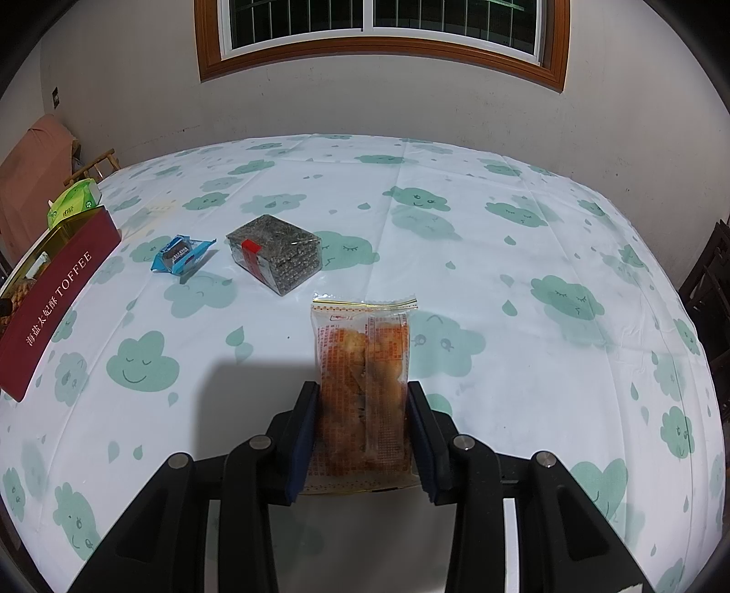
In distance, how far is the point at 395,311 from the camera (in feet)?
0.433

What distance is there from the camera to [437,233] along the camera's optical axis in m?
0.213

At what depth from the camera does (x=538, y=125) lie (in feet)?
2.412

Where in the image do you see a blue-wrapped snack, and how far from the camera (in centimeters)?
(183,256), 17.0 centimeters

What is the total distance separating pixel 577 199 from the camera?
11.90 inches

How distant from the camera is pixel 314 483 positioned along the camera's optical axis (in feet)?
0.312

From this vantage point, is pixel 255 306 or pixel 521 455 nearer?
pixel 521 455

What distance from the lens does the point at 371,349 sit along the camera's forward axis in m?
0.121

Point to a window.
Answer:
(379, 28)

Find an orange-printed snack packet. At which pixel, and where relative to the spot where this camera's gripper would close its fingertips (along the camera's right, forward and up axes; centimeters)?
[362,364], offset (0.0, -1.2, 1.6)

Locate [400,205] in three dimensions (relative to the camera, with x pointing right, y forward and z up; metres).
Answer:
(0.037, 0.241, 0.100)

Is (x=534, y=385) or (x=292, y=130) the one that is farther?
(x=292, y=130)

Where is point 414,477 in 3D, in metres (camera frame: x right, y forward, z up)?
(0.022, 0.096, -0.064)

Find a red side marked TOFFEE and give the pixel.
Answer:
(59, 301)

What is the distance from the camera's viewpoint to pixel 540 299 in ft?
0.549

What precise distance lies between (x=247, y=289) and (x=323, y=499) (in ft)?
0.436

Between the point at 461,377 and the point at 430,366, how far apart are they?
0.017 meters

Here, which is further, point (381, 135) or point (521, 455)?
point (381, 135)

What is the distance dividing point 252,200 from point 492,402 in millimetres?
273

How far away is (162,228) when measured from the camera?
0.781 ft

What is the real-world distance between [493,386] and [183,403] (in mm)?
161
